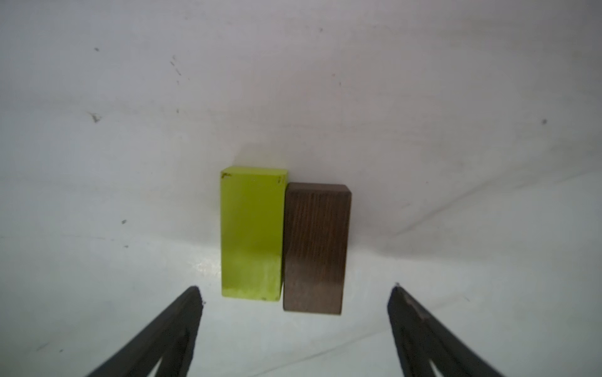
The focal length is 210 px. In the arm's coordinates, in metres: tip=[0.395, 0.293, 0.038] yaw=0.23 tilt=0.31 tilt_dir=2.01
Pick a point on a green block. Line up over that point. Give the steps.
Green block: at (251, 233)
Where the gripper would land: (293, 284)
Gap right in the picture ≈ -0.019 m
Gap up in the picture ≈ 0.025 m
Picture right, in the arm's axes = (cos(yaw), sin(yaw)) = (cos(0.23), sin(0.23)) = (0.974, 0.228)
Picture up, in the arm's axes = (-sin(yaw), cos(yaw)) = (-0.228, 0.974)
Move = gap right · picture right + gap up · picture up = -0.019 · (0.974, 0.228) + 0.025 · (-0.228, 0.974) = (-0.024, 0.020) m
New position = tip + move = (0.395, 0.293) + (-0.024, 0.020) = (0.371, 0.313) m
Length of the move = √((-0.024)² + 0.020²) = 0.031 m
Lined up before the move (within 0.02 m)? 0.031 ≥ 0.02, so no
